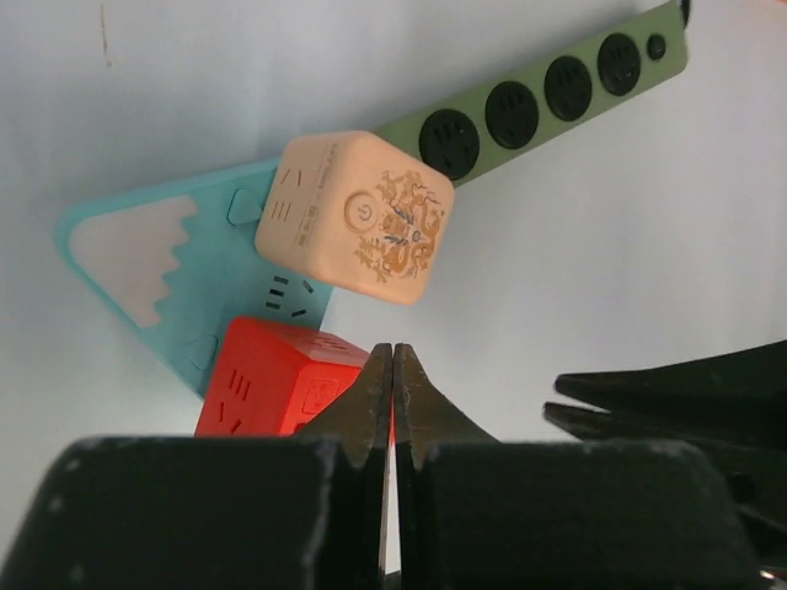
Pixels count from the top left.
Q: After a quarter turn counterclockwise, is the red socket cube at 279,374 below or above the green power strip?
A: below
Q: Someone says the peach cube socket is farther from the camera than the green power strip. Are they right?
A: no
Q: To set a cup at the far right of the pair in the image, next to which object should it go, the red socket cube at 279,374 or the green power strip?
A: the green power strip
